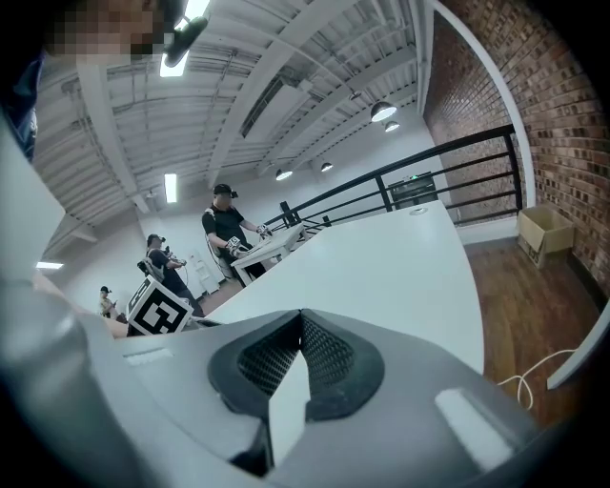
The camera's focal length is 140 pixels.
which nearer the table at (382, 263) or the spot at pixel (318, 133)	the table at (382, 263)
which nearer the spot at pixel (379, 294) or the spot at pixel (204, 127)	the spot at pixel (379, 294)
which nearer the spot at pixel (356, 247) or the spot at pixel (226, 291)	the spot at pixel (356, 247)
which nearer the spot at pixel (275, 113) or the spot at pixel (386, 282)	the spot at pixel (386, 282)
